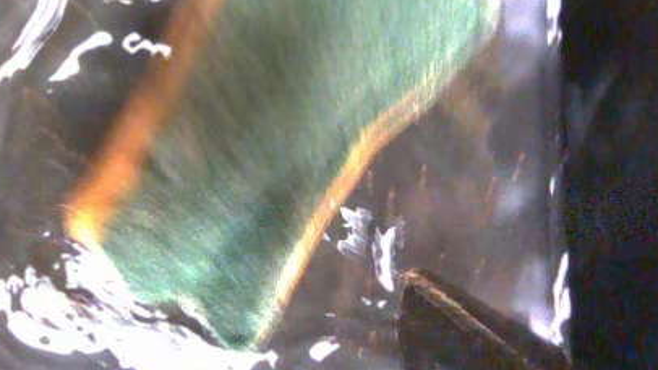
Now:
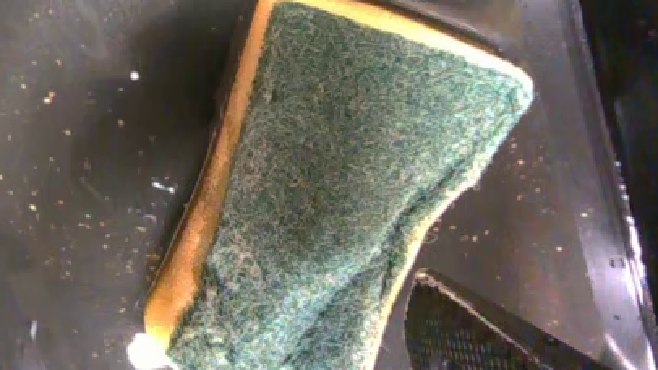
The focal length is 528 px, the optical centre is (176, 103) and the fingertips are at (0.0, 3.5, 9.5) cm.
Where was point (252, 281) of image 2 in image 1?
[193, 172]
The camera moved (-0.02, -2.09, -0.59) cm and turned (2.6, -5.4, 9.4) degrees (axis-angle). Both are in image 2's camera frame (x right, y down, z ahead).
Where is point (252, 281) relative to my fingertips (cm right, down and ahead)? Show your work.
Same point in image 1: (193, 172)
Lens distortion: small
With the camera's turn undone = (193, 172) rotated by (-2.6, 5.4, -9.4) degrees = (256, 189)
Parallax in y = 189 - 281 = -92 px
Pixels from centre = 189 - 103 = 86 px
Depth = (focal length * move down - pixels from centre * move ahead) / parallax = (528 * (-2.09) - 86 * (-0.59)) / (-92) = (-1103.52 - (-50.74)) / (-92) = -1052.78 / (-92) = 11.4 cm
Right of the camera = (x - centre x) * depth / focal length = (252 - 176) * 11.4 / 528 = 1.6 cm
Down from the camera = (y - centre y) * depth / focal length = (281 - 103) * 11.4 / 528 = 3.8 cm
Offset = (right, down, depth) - fingertips = (1.6, 3.8, 11.4) - (0.0, 3.5, 9.5) = (1.6, 0.3, 1.9) cm
Between the fingers? no
